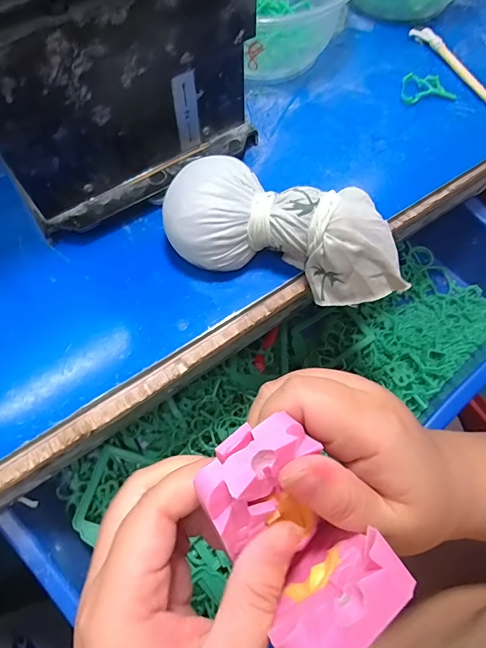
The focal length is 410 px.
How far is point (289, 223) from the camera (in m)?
0.211
